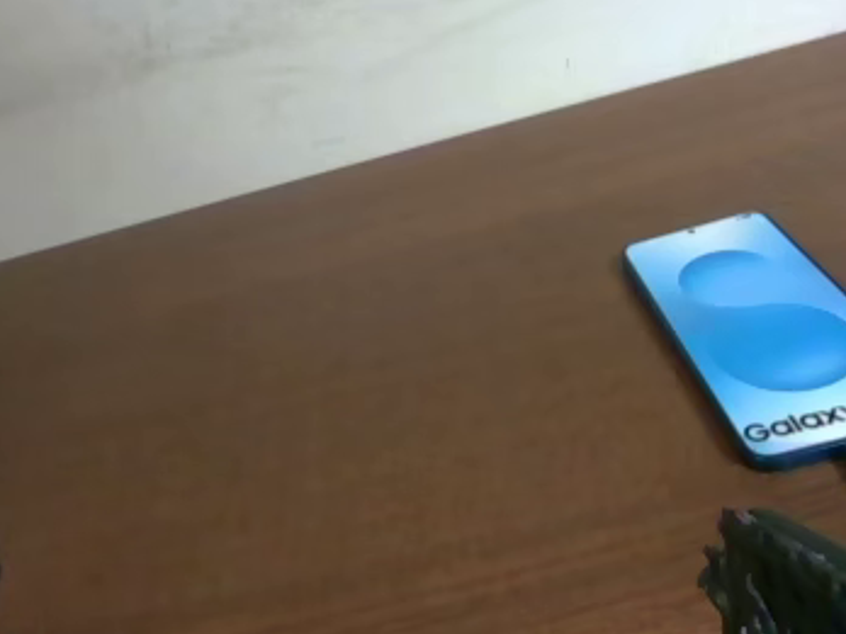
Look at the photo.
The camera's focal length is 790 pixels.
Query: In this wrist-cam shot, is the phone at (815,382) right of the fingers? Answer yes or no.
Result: Yes.
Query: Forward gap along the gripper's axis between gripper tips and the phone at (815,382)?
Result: 184 millimeters.
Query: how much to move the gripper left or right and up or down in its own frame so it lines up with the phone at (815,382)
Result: 176 millimeters to the right, 104 millimeters down.
